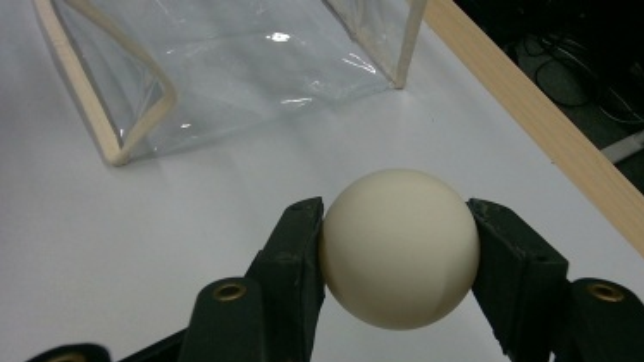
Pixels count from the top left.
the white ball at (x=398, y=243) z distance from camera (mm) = 81
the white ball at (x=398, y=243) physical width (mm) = 36
